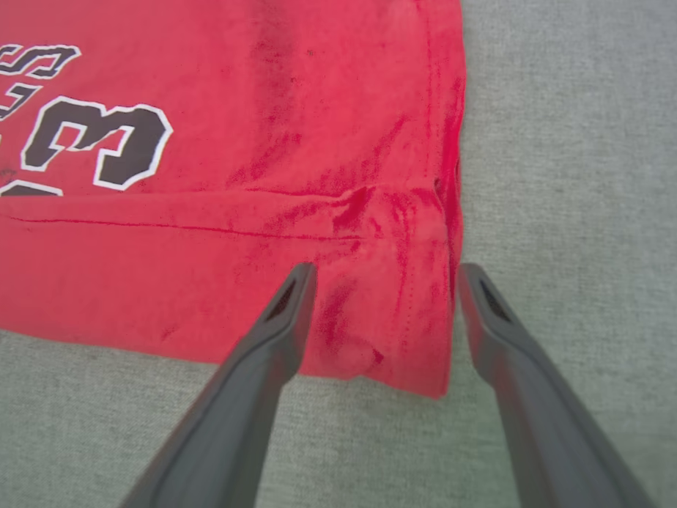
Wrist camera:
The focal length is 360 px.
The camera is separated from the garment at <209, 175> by 16.5 cm.
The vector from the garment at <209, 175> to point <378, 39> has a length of 10.2 cm.
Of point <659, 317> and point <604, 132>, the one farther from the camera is point <604, 132>.
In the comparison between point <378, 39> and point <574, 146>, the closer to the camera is point <574, 146>.
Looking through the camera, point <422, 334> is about 12.6 cm away.
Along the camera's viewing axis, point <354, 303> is 13.6 cm out.
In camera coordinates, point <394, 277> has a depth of 13.5 cm.
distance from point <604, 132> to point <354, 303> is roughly 12.8 cm
